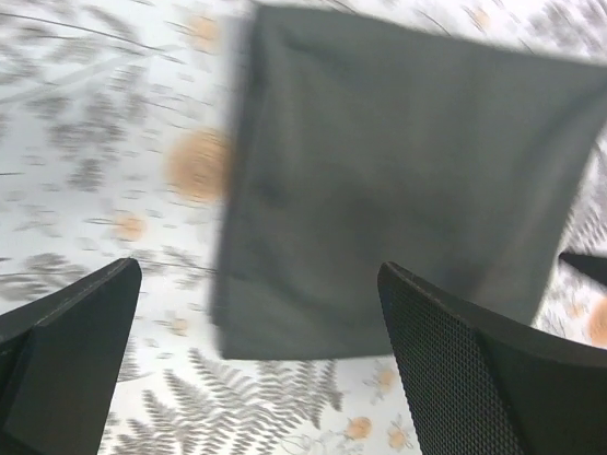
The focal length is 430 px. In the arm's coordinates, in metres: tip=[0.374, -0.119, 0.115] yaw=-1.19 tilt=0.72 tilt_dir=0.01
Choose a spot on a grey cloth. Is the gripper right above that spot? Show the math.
Grey cloth: pixel (427, 152)
Going straight down, the gripper lands at: (204, 216)
Offset right in the image ≈ 0.142 m
Offset up in the image ≈ 0.034 m
Image right, in the arm's axes = (cos(yaw), sin(yaw)) = (cos(-1.19), sin(-1.19)) = (0.372, -0.928)
Image up, in the arm's axes = (-sin(yaw), cos(yaw)) = (0.928, 0.372)
Move = offset right · image right + offset up · image up = 0.142 · (0.372, -0.928) + 0.034 · (0.928, 0.372) = (0.084, -0.119) m
New position = tip + move = (0.374, -0.119) + (0.084, -0.119) = (0.458, -0.238) m
Length of the move = √(0.084² + (-0.119)²) = 0.146 m
Lined up (within 0.02 m)? 0.146 ≥ 0.02, so no
